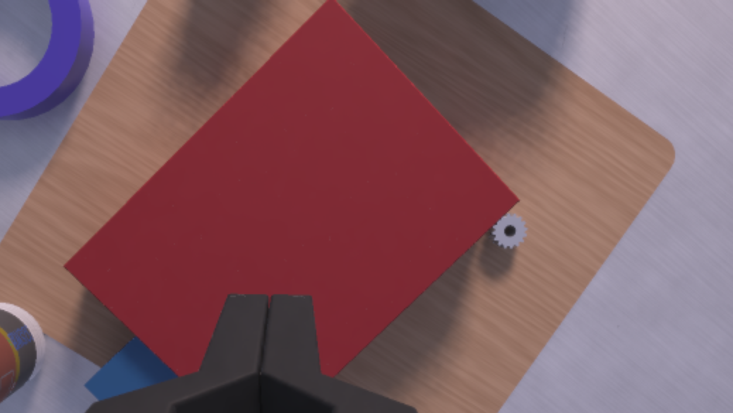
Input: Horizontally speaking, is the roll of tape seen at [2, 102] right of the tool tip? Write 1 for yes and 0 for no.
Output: 0
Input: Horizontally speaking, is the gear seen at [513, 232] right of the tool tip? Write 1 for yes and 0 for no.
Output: 1
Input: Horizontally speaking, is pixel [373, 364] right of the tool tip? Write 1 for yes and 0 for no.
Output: 1
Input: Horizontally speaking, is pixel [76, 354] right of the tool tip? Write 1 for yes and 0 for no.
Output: 0
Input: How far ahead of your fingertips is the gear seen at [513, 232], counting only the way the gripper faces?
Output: 24.7cm
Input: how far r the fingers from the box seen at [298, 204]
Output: 21.6cm
